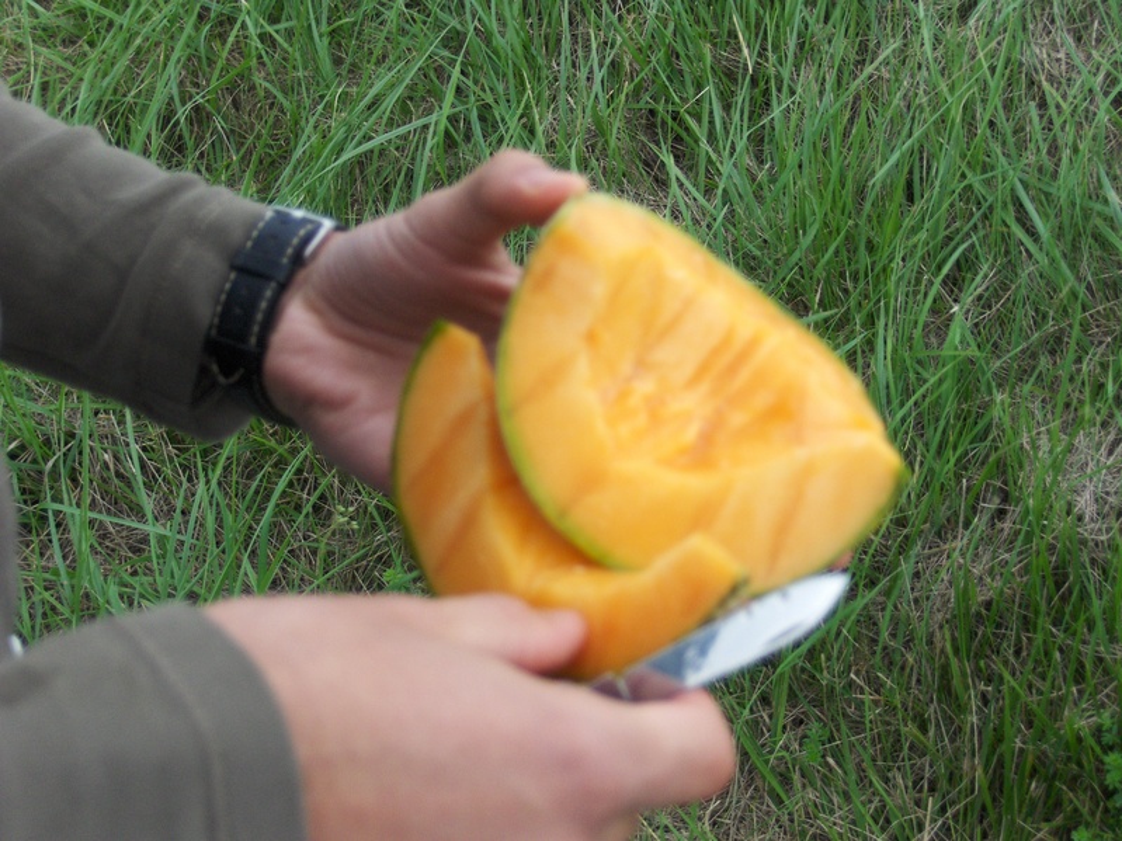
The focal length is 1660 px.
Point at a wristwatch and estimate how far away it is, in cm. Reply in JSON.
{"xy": [260, 303], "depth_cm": 59.0}
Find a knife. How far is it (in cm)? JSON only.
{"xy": [732, 639], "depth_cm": 44.1}
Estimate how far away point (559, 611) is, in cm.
43.9
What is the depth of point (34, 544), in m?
0.767
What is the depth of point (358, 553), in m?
0.769
